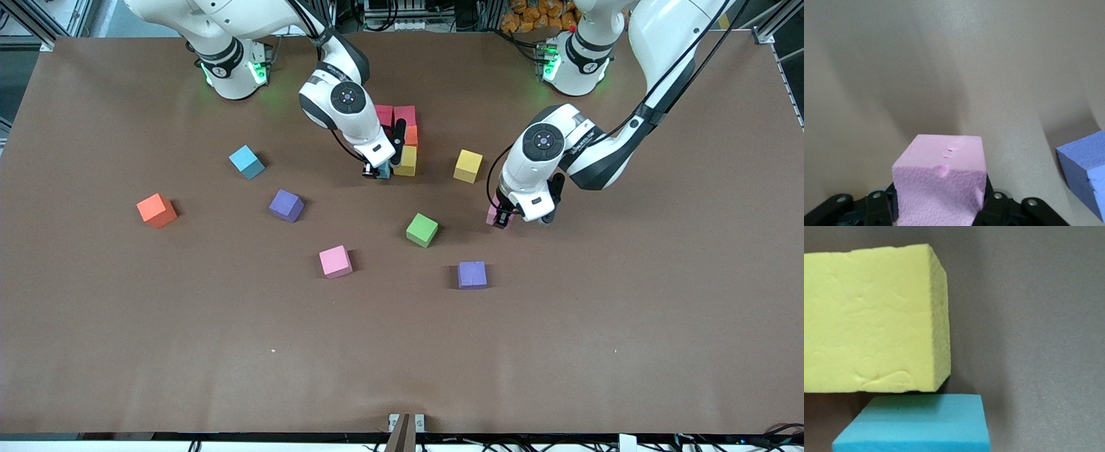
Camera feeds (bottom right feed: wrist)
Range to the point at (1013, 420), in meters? 0.171 m
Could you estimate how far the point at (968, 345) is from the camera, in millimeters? 173 mm
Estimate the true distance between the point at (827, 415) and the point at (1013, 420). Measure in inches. 4.6 in
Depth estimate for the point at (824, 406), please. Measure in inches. 7.1 in
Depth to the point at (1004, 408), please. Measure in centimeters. 17.1 cm
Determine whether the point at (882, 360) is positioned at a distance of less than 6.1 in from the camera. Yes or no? Yes
